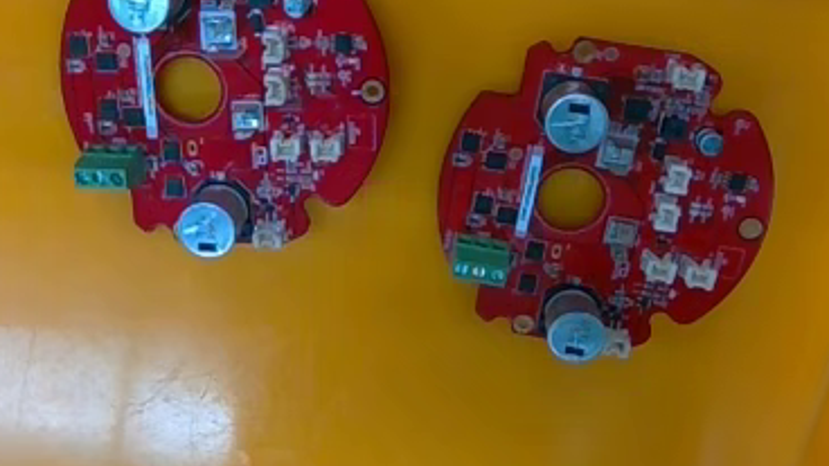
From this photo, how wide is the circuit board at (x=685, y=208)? 0.091 m.
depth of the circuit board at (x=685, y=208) 0.245 m.
